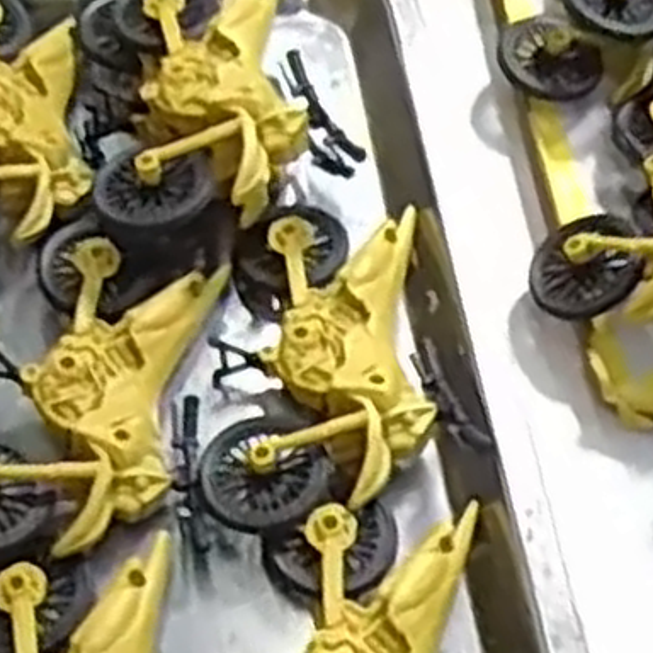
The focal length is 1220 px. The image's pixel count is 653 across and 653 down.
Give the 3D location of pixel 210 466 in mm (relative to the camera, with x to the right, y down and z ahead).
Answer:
(-34, 41, 358)

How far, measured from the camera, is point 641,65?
1.425 feet

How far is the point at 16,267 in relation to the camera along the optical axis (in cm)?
41.2

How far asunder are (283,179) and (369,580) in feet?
0.486

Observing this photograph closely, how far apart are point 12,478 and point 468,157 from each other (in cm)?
19.7

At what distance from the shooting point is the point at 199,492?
351mm

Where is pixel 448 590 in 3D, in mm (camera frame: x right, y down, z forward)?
(34, 73, 338)

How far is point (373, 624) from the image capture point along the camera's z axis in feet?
1.091

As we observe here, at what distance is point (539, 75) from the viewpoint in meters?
0.439

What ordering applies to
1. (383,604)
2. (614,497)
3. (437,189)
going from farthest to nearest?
1. (437,189)
2. (614,497)
3. (383,604)

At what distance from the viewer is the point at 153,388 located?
1.210 feet

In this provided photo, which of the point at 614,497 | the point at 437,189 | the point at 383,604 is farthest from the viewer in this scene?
the point at 437,189

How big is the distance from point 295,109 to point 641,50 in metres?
0.134

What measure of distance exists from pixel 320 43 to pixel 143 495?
0.199 m

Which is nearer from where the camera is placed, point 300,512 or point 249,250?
point 300,512

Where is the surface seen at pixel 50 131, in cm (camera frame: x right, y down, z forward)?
(-9.3, -6.5, 40.8)

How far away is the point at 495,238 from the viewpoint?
422mm

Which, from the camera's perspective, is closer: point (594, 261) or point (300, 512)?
point (300, 512)

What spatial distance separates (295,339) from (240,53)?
0.341 ft

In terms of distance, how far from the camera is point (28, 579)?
13.22 inches

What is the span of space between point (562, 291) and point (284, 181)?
10.4cm

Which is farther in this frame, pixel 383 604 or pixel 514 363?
pixel 514 363

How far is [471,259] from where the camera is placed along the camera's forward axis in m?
0.411
